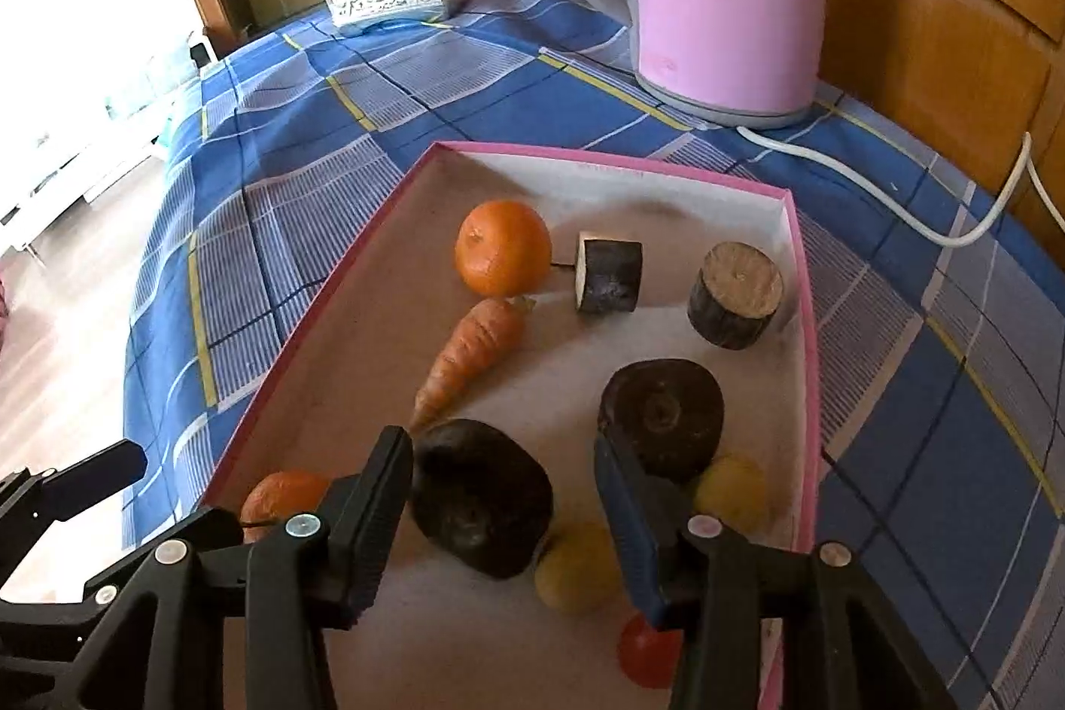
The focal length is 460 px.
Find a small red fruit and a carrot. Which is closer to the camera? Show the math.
Small red fruit: pixel (649, 653), depth ≈ 9.1 cm
Carrot: pixel (471, 356), depth ≈ 16.2 cm
Depths: 9.1 < 16.2
Closer to the camera: small red fruit
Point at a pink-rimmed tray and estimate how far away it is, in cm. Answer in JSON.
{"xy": [332, 300], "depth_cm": 17.9}
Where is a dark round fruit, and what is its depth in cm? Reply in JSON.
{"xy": [483, 496], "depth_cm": 11.1}
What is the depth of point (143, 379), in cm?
25.4
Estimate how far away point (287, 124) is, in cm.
34.2
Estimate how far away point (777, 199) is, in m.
0.18
